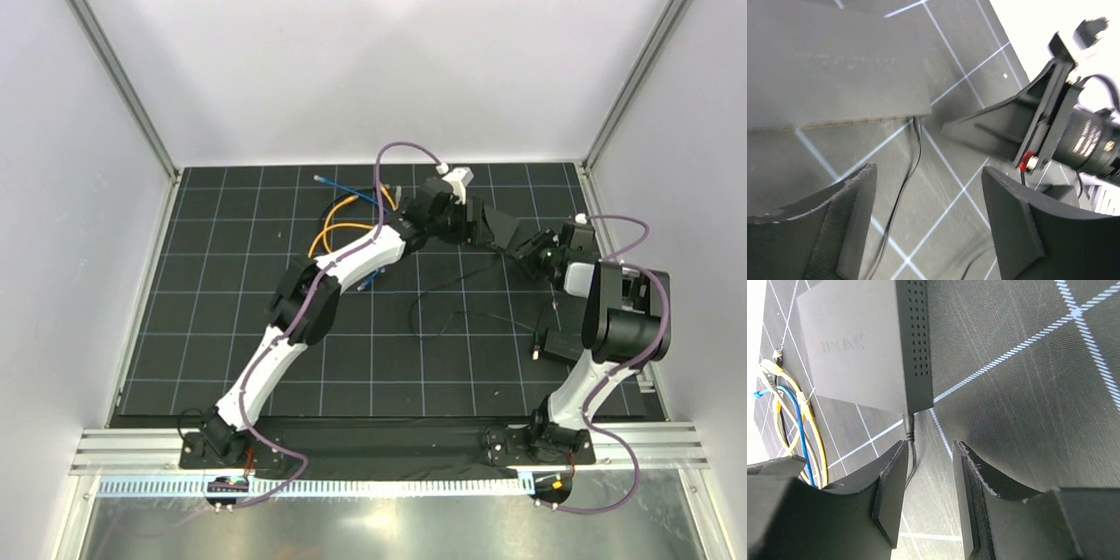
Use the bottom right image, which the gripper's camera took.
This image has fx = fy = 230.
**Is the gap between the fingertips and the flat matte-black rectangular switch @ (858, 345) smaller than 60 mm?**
No

